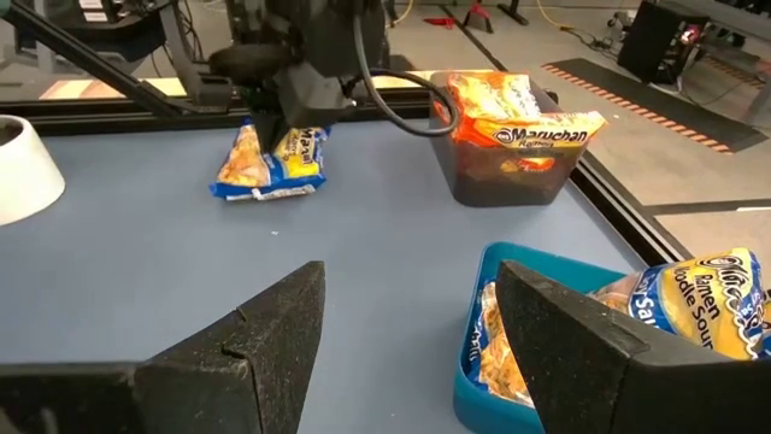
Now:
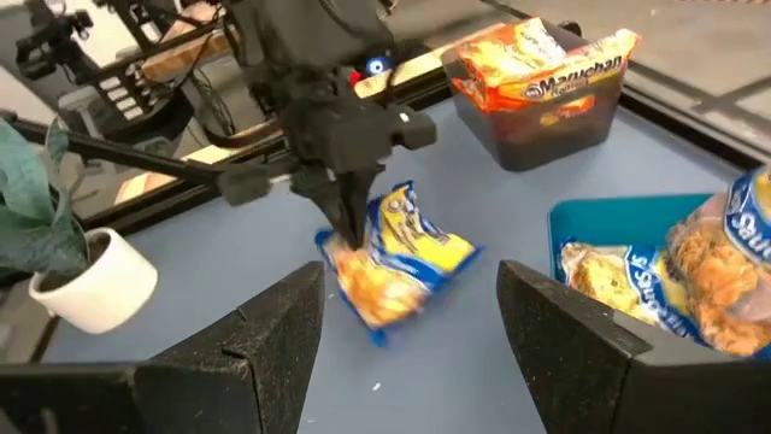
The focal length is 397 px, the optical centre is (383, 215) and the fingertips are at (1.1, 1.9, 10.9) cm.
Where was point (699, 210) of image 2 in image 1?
[611, 285]
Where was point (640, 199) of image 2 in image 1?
[566, 260]
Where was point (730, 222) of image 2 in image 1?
[634, 301]
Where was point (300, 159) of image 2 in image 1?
[262, 104]
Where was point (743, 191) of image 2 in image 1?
[651, 278]
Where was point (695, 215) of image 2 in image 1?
[607, 289]
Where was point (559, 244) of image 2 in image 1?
[485, 280]
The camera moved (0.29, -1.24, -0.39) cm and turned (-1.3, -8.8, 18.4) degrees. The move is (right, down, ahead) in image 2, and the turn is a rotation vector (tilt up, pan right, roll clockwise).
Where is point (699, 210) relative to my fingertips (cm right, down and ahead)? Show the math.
Match in image 1: (611, 285)
Lens distortion: small
With the camera's turn undone = (611, 285) rotated by (1.3, 8.8, -18.4) degrees = (710, 189)
Shift in y = 189 - 210 = -21 px
Pixels from centre = 189 - 215 = -26 px
Depth = (focal length * move down - pixels from centre * move ahead) / shift = (397 * (-1.24) - (-26) * (-0.39)) / (-21) = (-492.28 - 10.14) / (-21) = -502.42 / (-21) = 23.9 cm
Right of the camera: about 19.3 cm
Down from the camera: about -0.3 cm
Offset = (right, down, depth) - fingertips = (19.3, -0.3, 23.9) - (1.1, 1.9, 10.9) = (18.2, -2.2, 13.0) cm
Between the fingers? no
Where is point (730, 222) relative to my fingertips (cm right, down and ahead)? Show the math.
Match in image 1: (634, 301)
Lens distortion: small
With the camera's turn undone = (634, 301) rotated by (1.3, 8.8, -18.4) degrees = (743, 198)
Shift in y = 198 - 222 = -24 px
Pixels from centre = 198 - 215 = -17 px
Depth = (focal length * move down - pixels from centre * move ahead) / shift = (397 * (-1.24) - (-17) * (-0.39)) / (-24) = (-492.28 - 6.63) / (-24) = -498.91 / (-24) = 20.8 cm
Right of the camera: about 18.4 cm
Down from the camera: about 0.4 cm
Offset = (right, down, depth) - fingertips = (18.4, 0.4, 20.8) - (1.1, 1.9, 10.9) = (17.3, -1.5, 9.9) cm
Between the fingers? no
